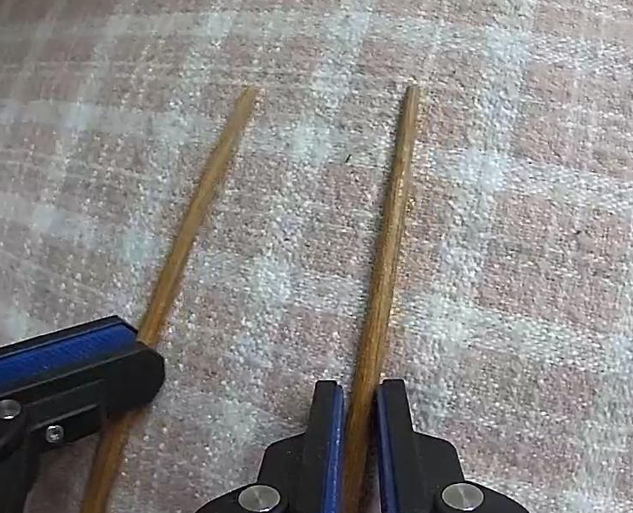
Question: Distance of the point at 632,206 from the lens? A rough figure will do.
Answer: Estimated at 0.11m.

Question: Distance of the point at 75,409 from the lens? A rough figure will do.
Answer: Estimated at 0.11m.

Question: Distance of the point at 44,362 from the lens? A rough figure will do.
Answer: Estimated at 0.12m.

